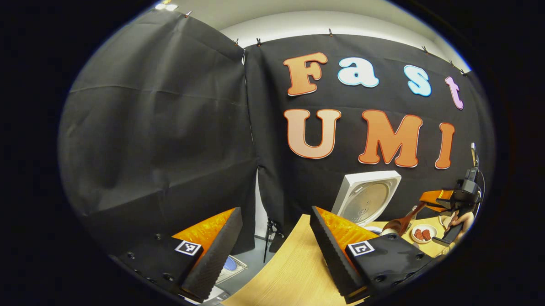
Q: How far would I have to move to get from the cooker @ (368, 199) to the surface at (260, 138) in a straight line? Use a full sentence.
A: The direct distance between the cooker @ (368, 199) and the surface at (260, 138) works out to 0.716 m.
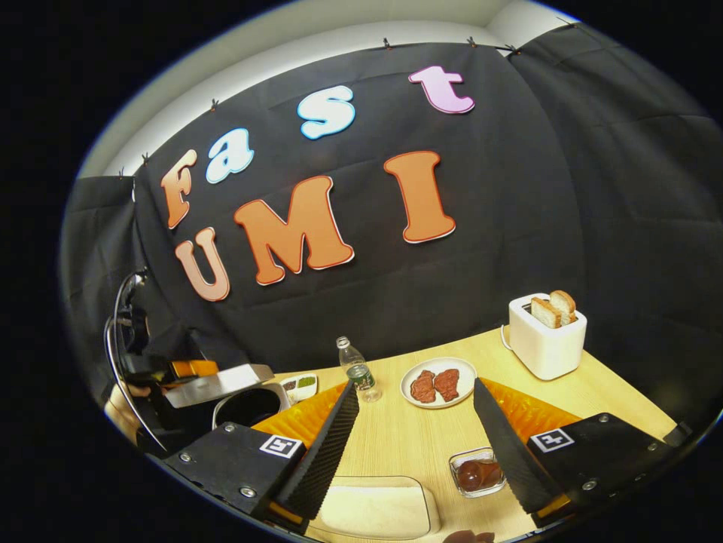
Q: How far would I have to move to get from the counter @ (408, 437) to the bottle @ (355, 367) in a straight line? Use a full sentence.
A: The direct distance between the counter @ (408, 437) and the bottle @ (355, 367) works out to 0.227 m.
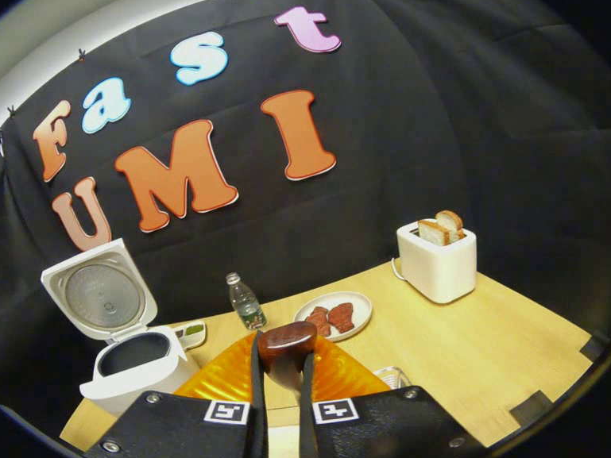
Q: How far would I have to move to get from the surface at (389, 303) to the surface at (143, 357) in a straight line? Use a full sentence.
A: The direct distance between the surface at (389, 303) and the surface at (143, 357) works out to 0.605 m.
